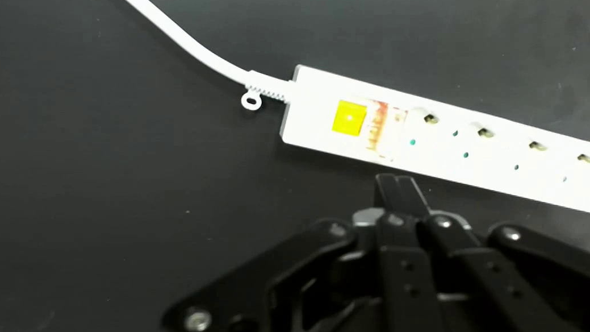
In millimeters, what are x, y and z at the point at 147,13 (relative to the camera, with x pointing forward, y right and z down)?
(267, -92, -96)

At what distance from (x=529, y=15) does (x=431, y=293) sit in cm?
28.4

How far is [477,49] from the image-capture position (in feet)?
0.968

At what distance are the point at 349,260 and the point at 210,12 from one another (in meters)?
0.214

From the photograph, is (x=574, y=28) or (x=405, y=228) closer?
(x=405, y=228)

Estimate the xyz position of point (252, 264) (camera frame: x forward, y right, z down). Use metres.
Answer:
(0.106, -0.011, 0.025)

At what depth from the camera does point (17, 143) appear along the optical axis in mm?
288

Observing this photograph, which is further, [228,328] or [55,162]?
[55,162]

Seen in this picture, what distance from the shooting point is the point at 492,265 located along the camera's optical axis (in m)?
0.096

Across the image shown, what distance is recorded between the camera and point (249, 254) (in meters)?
0.321

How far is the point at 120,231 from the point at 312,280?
237 mm

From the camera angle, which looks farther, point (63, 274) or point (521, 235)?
point (63, 274)

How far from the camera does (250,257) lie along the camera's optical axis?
32.2 cm

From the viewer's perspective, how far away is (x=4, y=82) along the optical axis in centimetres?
27.8

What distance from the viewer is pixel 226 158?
0.989ft

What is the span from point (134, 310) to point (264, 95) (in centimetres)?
19.1

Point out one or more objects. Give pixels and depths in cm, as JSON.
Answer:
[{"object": "long white plastic adapter", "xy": [489, 151], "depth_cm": 29.1}, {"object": "matte black counter", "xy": [126, 207], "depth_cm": 30.5}]

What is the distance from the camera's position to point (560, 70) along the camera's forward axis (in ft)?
0.998
